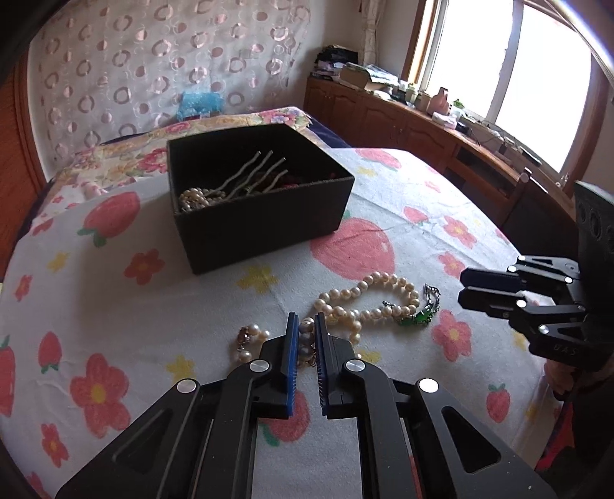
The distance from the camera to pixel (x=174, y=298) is 143 millimeters.
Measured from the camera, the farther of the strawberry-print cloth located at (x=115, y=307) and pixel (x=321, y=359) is the strawberry-print cloth located at (x=115, y=307).
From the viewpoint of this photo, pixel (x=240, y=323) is 141 millimeters away.
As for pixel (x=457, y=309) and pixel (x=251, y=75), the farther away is pixel (x=251, y=75).
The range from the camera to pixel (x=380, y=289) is 176 millimeters.
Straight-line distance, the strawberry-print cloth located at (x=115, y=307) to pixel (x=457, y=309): 274 millimeters.
